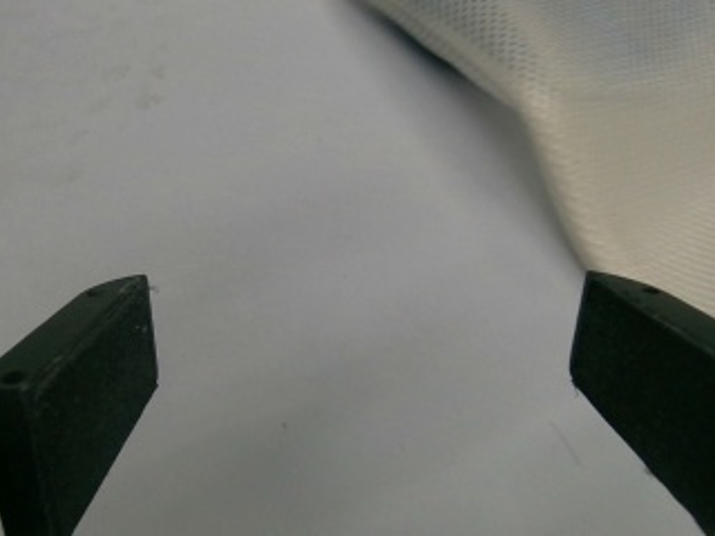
the bag at x=666, y=144 distance from lens: 21.1 cm
viewer distance to the spot at x=369, y=132: 21.5 cm
the spot at x=608, y=43 distance from viewpoint: 22.4 cm
camera-nearest of the spot at x=244, y=286 and the spot at x=204, y=27: The spot at x=244, y=286
the spot at x=101, y=226 distance from lens: 17.3 cm
